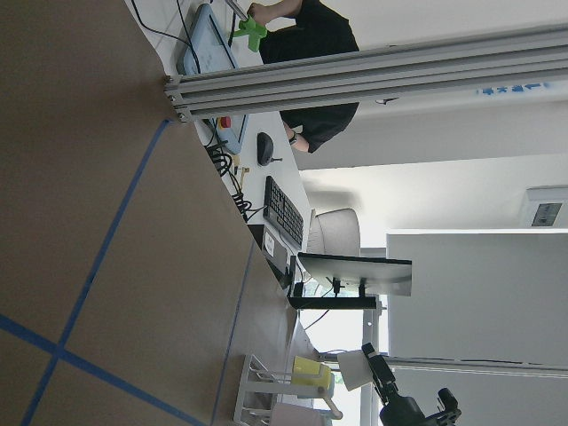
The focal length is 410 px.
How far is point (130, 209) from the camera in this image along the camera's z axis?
1.720 ft

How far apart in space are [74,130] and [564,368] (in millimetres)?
1523

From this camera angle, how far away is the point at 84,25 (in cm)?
45.9

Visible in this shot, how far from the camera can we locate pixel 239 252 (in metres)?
0.856

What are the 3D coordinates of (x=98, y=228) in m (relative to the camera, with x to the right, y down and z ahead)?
(-0.212, 0.015, 0.470)

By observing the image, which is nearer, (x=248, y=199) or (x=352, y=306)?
(x=248, y=199)

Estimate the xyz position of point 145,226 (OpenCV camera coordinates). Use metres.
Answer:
(-0.186, 0.015, 0.556)

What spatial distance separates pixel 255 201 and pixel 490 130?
5.647 feet

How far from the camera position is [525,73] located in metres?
0.502

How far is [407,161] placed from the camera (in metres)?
2.399

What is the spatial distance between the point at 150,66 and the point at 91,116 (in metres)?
0.149

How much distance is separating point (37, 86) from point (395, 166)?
221.9 cm

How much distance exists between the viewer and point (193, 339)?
66.8 cm

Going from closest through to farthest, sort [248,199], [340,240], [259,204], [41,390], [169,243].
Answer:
[41,390] → [169,243] → [248,199] → [259,204] → [340,240]

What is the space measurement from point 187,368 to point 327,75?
1.586 feet

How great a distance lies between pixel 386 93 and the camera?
1.805ft

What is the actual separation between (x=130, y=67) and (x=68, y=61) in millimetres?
108

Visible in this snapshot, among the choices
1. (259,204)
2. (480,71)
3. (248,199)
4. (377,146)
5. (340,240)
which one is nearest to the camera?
(480,71)

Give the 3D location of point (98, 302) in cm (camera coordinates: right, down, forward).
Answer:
(-20.9, 9.8, 46.4)

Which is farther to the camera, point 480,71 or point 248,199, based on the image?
point 248,199

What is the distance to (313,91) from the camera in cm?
56.4

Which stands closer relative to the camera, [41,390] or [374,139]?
[41,390]

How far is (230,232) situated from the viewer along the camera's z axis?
2.677 feet
